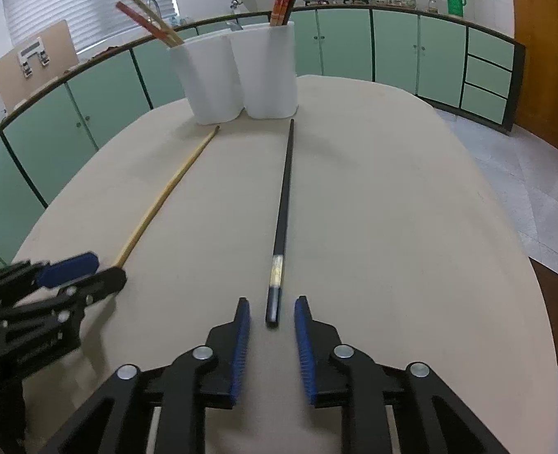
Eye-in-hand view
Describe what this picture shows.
Robot grippers reach over a pale table with two thin sticks lying on it and two white cups holding utensils, with cabinets behind.
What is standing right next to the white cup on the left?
another white cup
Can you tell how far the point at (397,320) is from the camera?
112 millimetres
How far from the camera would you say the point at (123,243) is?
181 millimetres
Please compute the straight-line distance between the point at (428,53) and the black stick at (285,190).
2005 millimetres
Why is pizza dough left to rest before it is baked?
Resting lets the yeast make gas so the dough rises.
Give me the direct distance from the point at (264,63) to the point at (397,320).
275 millimetres
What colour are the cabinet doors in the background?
The cabinet doors are light green.
